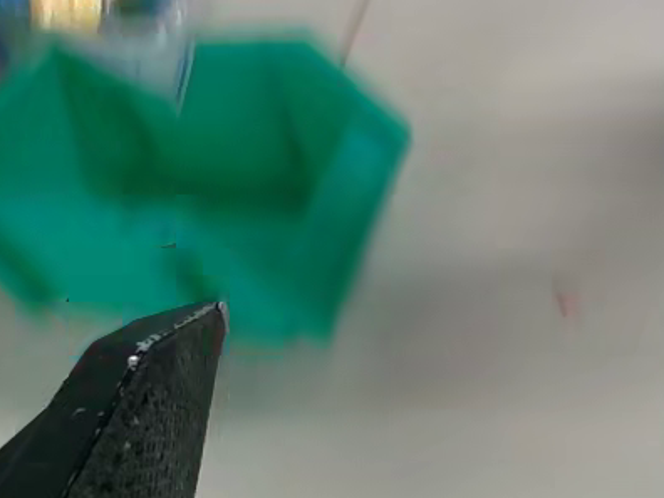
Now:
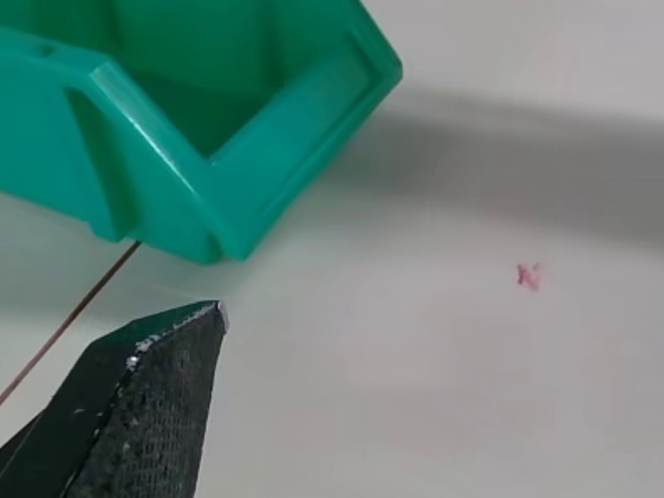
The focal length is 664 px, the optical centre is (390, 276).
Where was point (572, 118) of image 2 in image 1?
[574, 137]
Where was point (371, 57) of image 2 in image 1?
[382, 133]
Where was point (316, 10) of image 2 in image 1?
[328, 108]
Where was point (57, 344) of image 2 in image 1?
hidden
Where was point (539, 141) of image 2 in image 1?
[548, 168]
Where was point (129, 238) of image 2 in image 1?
hidden
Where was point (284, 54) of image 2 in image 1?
[307, 148]
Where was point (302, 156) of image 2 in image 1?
[348, 244]
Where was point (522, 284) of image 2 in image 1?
[562, 312]
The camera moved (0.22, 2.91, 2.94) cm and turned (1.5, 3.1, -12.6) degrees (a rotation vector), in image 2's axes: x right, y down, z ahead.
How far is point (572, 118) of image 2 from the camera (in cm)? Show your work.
Same point in image 1: (574, 137)
Lens distortion: small
With the camera's turn undone = (574, 137) rotated by (-1.5, -3.1, 12.6) degrees = (559, 195)
Shift in y = 195 − 118 = 77 px
Pixels from centre = 195 − 276 = -81 px
Depth = (focal length × move down − pixels from centre × move ahead) ÷ shift = (664 × 2.91 − (-81) × 2.94) ÷ 77 = (1932.24 − (-238.14)) ÷ 77 = 2170.38 ÷ 77 = 28.2 cm
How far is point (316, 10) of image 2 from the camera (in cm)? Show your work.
Same point in image 1: (328, 108)
Lens distortion: small
With the camera's turn undone = (328, 108) rotated by (-1.5, -3.1, 12.6) degrees = (329, 112)
Shift in y = 112 − 10 = 102 px
Pixels from centre = 112 − 276 = -164 px
Depth = (focal length × move down − pixels from centre × move ahead) ÷ shift = (664 × 2.91 − (-164) × 2.94) ÷ 102 = (1932.24 − (-482.16)) ÷ 102 = 2414.4 ÷ 102 = 23.7 cm
